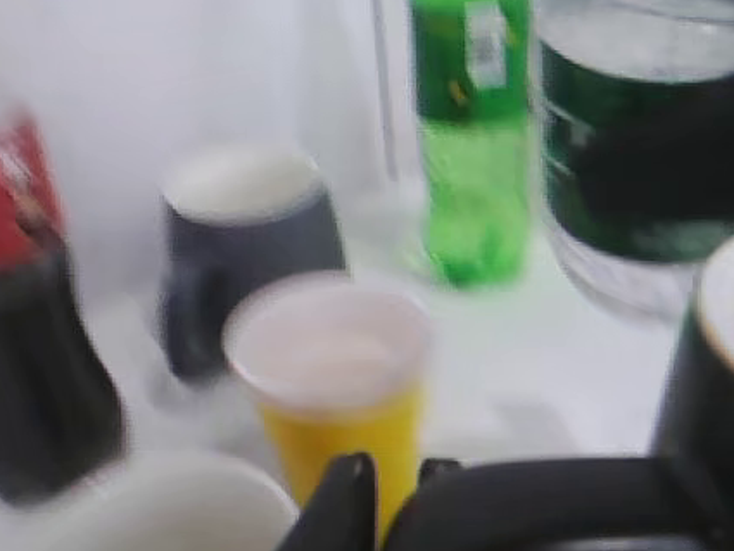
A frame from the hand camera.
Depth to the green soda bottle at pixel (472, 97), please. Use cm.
40.7 centimetres
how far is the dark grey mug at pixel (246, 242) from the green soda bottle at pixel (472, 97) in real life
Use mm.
129 millimetres
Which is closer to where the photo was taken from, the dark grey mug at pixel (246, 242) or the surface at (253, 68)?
the dark grey mug at pixel (246, 242)
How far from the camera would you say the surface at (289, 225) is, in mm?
381 millimetres
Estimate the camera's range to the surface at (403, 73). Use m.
0.570 metres
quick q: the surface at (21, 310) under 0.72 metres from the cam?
yes
